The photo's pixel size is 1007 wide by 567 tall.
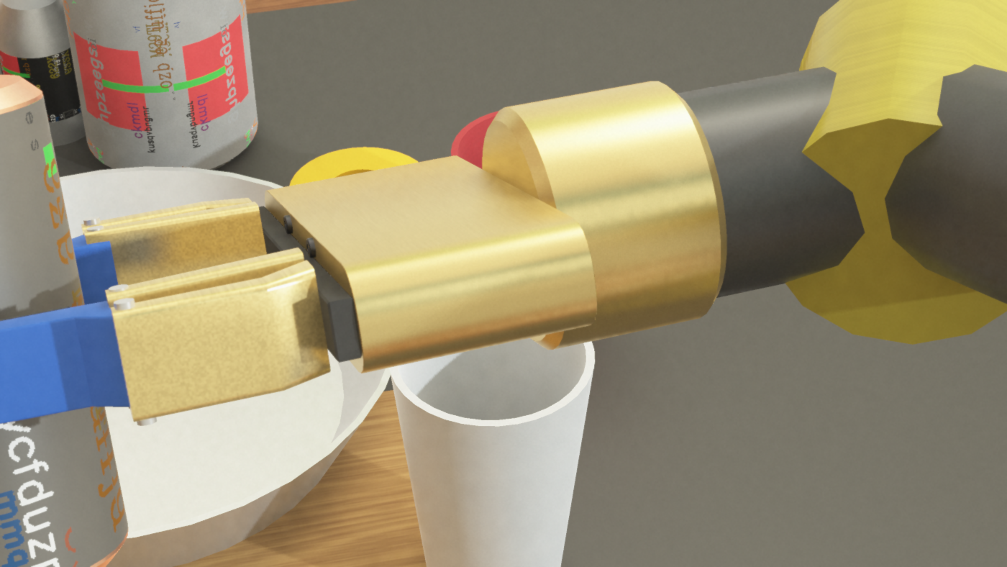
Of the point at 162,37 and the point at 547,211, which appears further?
the point at 162,37

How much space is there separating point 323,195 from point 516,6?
0.58 metres

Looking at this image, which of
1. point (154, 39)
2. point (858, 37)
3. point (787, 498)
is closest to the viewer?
point (858, 37)

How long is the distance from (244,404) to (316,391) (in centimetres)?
3.2

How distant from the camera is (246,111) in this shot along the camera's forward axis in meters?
0.93

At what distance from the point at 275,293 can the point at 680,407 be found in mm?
408

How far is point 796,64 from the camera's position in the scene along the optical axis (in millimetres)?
1013

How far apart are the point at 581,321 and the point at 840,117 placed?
9.7cm

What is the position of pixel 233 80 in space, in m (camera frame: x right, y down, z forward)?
(-0.135, -0.101, 0.911)

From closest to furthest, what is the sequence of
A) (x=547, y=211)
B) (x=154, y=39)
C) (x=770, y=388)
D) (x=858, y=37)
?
(x=547, y=211) < (x=858, y=37) < (x=770, y=388) < (x=154, y=39)

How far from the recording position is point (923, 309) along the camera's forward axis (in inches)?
19.53

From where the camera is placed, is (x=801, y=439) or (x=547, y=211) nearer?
(x=547, y=211)

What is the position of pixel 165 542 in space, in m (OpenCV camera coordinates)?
(-0.128, 0.098, 0.690)

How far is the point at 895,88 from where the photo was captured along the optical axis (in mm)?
473

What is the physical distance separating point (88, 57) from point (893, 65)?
51.0 centimetres

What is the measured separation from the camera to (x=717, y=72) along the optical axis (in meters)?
1.01

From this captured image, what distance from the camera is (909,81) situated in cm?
47.6

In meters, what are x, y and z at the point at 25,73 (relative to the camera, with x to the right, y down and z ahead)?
(-0.242, -0.106, 0.924)

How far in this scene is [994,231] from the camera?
17.06 inches

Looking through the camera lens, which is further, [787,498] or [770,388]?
[770,388]

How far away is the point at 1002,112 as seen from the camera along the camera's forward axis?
1.465ft

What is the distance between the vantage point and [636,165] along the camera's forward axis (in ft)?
1.51

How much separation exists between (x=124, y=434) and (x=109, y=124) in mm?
198
